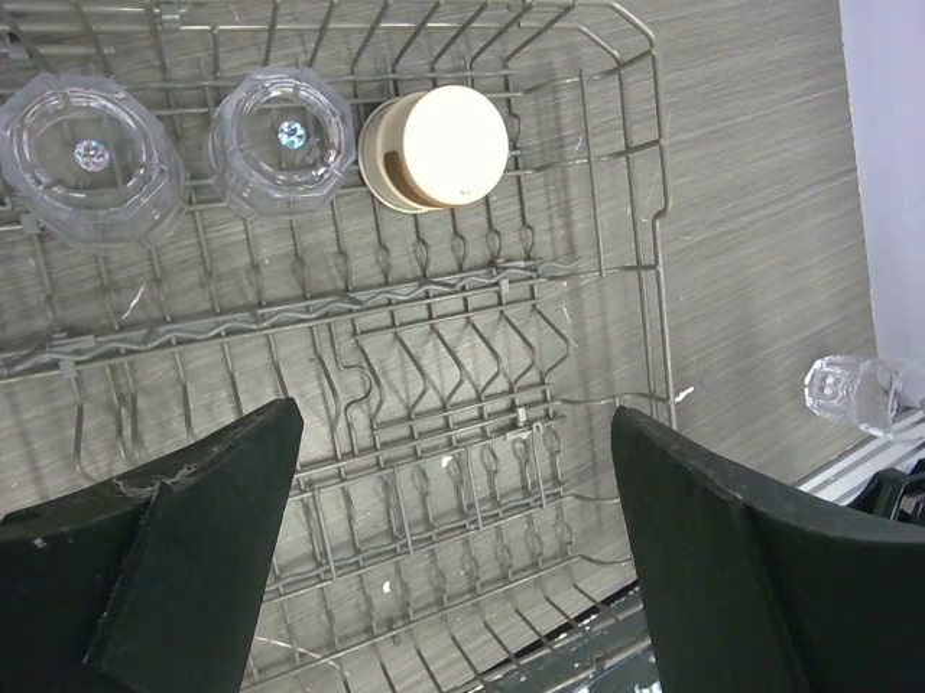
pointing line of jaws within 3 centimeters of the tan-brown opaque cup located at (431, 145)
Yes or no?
No
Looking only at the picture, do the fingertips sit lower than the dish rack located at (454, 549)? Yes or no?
No
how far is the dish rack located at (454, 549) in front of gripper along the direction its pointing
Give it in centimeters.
Approx. 8.0 centimeters
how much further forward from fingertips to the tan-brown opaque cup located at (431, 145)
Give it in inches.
Approx. 8.0 inches
